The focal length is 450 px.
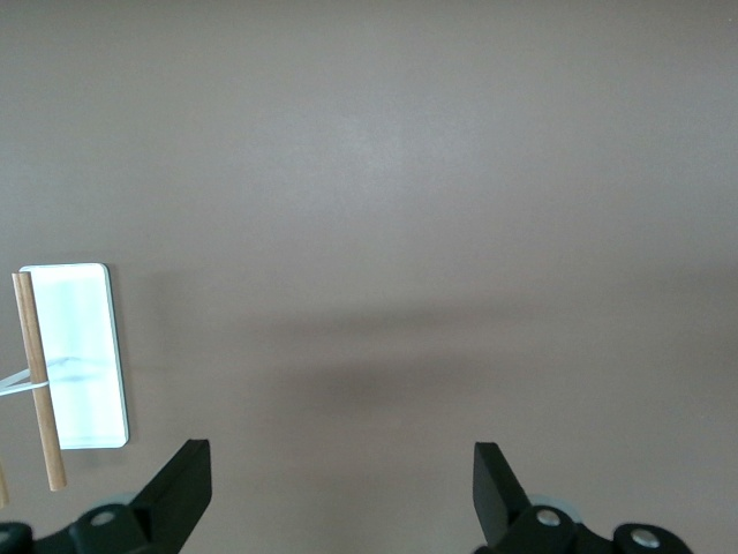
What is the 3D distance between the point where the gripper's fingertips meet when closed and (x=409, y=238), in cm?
39.4

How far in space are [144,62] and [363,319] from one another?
1.294 feet

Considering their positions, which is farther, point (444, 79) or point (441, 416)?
point (441, 416)

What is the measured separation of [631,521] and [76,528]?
0.686 metres

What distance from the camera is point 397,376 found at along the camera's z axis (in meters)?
0.563

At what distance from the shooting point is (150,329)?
0.561 meters

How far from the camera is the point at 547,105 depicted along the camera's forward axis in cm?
51.1

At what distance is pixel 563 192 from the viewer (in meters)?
0.525

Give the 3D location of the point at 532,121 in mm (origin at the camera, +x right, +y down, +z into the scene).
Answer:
(184, -185, 514)

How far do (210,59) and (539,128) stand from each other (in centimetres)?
38.8

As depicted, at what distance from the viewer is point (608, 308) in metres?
0.545

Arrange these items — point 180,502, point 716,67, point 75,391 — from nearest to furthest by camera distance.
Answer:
1. point 180,502
2. point 716,67
3. point 75,391

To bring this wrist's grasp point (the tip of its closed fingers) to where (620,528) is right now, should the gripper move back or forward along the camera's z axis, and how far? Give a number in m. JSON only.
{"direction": "back", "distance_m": 0.064}

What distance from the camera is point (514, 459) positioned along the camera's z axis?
0.577 m

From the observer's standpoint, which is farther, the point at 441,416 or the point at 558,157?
the point at 441,416

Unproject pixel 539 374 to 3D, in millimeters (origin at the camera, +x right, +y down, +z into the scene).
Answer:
(209, 116, 559)

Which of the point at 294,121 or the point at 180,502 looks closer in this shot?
the point at 180,502

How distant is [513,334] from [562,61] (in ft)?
1.052

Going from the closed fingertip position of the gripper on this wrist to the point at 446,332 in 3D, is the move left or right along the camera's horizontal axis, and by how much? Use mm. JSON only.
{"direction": "right", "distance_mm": 102}

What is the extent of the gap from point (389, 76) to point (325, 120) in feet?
0.288

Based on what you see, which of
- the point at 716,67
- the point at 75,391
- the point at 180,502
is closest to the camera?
the point at 180,502

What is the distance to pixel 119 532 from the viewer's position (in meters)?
0.098

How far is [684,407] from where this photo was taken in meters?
0.561

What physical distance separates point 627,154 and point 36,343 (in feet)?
2.245

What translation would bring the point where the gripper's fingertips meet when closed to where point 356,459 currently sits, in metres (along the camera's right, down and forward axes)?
(-0.010, 0.169, 0.417)

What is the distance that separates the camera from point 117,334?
563 millimetres

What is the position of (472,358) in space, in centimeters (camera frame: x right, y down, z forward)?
(12.4, 9.5, 55.7)
